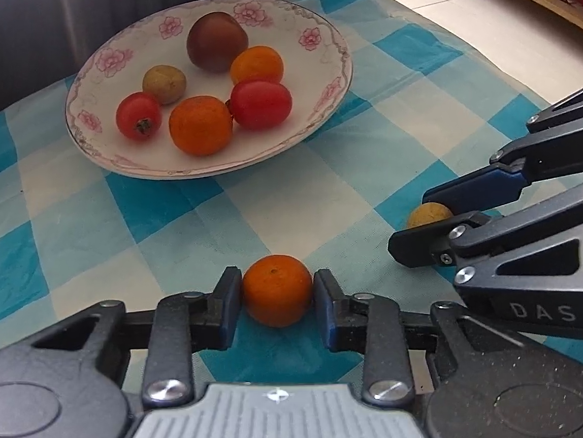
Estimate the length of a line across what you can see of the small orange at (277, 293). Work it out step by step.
Actual size ≈ 2.9 cm
Opposite edges: (277, 254), (277, 328)
Apparent size = 328 - 254 = 74 px
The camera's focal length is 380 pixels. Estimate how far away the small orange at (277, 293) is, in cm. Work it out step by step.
Distance from the camera = focal length × actual size / apparent size = 380 × 2.9 / 74 = 14.9 cm
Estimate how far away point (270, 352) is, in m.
0.152
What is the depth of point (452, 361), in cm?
6.6
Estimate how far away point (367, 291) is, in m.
0.165
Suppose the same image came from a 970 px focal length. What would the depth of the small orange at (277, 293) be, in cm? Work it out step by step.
Distance from the camera = focal length × actual size / apparent size = 970 × 2.9 / 74 = 38.0 cm
